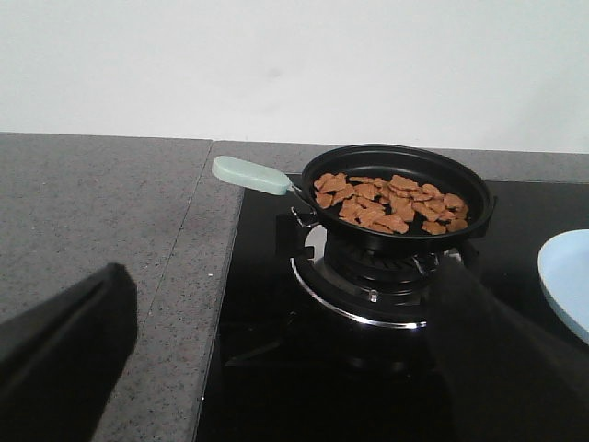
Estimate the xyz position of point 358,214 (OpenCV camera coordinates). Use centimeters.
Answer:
(5.5, 1.2, 39.4)

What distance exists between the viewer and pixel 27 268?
16.66 inches

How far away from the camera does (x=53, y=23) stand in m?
0.583

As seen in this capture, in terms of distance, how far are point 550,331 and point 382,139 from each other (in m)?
0.370

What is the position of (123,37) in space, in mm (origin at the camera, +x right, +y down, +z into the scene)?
(-223, -212, 592)

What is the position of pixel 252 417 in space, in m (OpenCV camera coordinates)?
(-0.028, 0.145, 0.303)

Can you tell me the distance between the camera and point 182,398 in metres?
0.318

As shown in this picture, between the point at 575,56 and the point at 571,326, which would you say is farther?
the point at 575,56

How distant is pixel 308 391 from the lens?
32.1 cm

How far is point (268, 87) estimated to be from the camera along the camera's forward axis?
0.629m

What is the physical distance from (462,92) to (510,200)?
17.3 centimetres

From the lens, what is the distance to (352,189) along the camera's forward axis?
1.393 ft

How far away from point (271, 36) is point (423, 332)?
0.415 m

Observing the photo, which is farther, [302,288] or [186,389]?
[302,288]

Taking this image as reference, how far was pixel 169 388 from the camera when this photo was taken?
324mm

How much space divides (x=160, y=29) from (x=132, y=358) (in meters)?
0.421

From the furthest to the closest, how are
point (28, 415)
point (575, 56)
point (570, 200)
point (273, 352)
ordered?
1. point (575, 56)
2. point (570, 200)
3. point (273, 352)
4. point (28, 415)

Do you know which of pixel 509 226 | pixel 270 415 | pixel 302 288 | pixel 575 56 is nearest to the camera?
pixel 270 415

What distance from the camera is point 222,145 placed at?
0.660 meters

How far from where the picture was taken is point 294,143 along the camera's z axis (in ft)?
2.218

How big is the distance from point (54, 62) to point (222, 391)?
0.511 m

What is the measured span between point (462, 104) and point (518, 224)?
212 mm

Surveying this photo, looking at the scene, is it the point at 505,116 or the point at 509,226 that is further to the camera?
the point at 505,116
